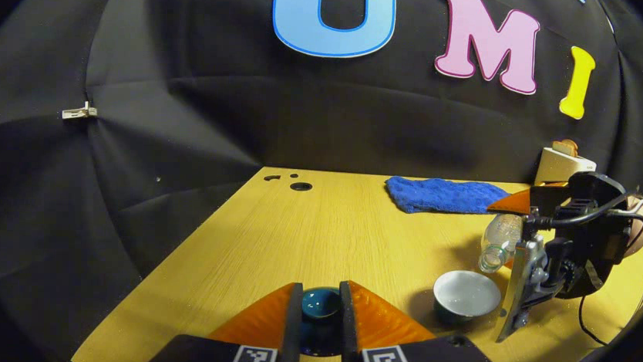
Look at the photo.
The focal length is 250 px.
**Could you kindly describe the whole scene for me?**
A gripper with orange fingers is at a dark blue cup on a light wooden table, with a white-lined bowl, a clear bottle-like object and a blue cloth further along. Another gripper device reaches in from the right. Behind the table hangs a black sheet decorated with large colourful letters.

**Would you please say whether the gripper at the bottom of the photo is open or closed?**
The gripper is partly open, with its fingers on either side of a dark blue cup.

**What's the distance from my viewpoint to pixel (476, 158), in inches?**
24.6

**Say how far the worktop @ (315, 238) is from the spot @ (321, 303). In inches, please.**
10.7

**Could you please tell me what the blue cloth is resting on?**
The wooden table

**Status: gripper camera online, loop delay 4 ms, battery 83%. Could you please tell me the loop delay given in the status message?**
The loop delay is 4 ms.

